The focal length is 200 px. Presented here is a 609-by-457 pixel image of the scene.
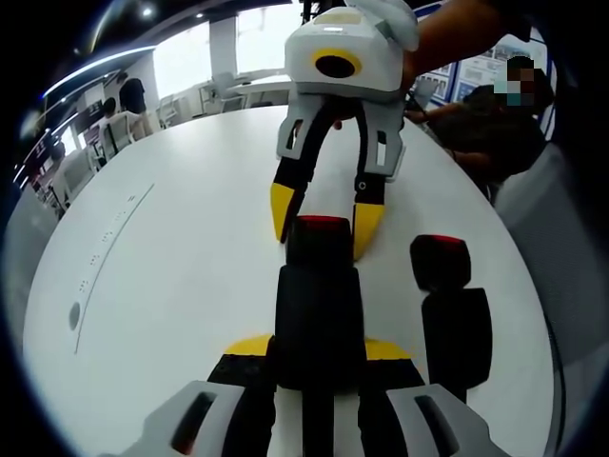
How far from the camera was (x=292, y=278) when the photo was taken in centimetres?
11.6

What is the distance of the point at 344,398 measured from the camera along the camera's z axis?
0.10 m

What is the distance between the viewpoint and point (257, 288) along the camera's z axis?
147mm

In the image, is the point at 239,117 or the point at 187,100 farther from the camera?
the point at 187,100

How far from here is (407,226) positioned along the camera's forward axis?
19.2 centimetres

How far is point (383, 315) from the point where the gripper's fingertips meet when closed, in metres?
0.05

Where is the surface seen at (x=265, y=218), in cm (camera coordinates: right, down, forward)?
(-4.8, -2.6, 19.4)

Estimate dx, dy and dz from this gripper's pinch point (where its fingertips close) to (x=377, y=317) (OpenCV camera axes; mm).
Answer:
(42, -6, 19)

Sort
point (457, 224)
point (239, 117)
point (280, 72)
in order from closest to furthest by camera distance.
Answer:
point (457, 224)
point (239, 117)
point (280, 72)

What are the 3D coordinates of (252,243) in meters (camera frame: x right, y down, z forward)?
(-0.055, -0.001, 0.174)

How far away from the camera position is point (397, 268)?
0.523 feet

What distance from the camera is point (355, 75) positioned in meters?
0.09

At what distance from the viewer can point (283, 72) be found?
8.919 ft

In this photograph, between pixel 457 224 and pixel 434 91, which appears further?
pixel 434 91

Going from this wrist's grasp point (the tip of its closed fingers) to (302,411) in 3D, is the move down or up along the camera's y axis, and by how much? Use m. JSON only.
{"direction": "down", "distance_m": 0.034}

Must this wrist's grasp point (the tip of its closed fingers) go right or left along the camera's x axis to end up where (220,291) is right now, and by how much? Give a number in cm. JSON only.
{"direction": "left", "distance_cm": 7.7}

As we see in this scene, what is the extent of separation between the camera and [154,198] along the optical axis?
0.22 metres

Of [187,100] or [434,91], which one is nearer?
[434,91]

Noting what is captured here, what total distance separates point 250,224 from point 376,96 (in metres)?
0.16

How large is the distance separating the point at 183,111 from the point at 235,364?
15.242ft

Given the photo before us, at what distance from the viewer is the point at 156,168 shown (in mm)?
289

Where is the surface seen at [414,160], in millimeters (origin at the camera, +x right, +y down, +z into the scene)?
(170, -143, 292)

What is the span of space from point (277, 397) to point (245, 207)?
18.0 centimetres

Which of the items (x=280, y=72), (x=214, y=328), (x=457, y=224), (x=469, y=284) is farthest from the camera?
(x=280, y=72)

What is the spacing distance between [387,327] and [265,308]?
0.09 meters

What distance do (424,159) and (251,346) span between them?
14.62 inches

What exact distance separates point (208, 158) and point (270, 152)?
0.364ft
